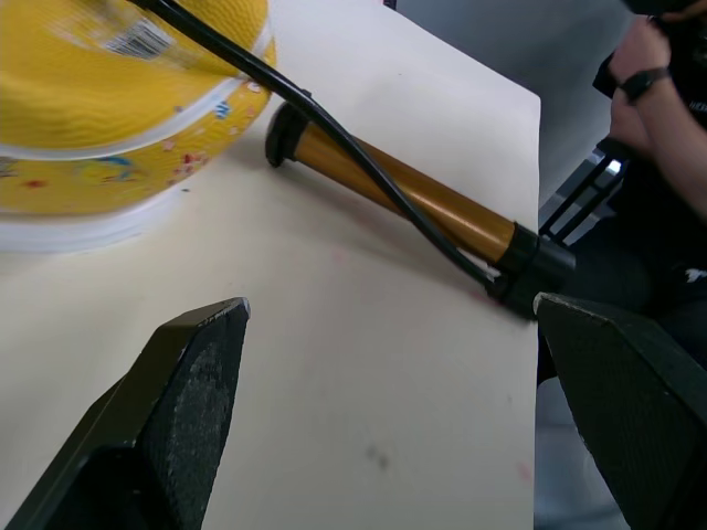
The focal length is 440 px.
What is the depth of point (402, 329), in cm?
21.3
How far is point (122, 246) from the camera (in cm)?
17.9
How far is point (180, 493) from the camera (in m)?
0.064
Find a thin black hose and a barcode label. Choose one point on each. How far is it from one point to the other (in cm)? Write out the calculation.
Thin black hose: pixel (329, 124), depth ≈ 18.4 cm
Barcode label: pixel (144, 41), depth ≈ 14.8 cm
Difference across the image ≈ 6.4 cm
Depth difference = 18.4 − 14.8 = 3.6 cm
Straight-line distance = √(difference across the image² + depth difference²) = √(6.4² + 3.6²) = 7.3 cm
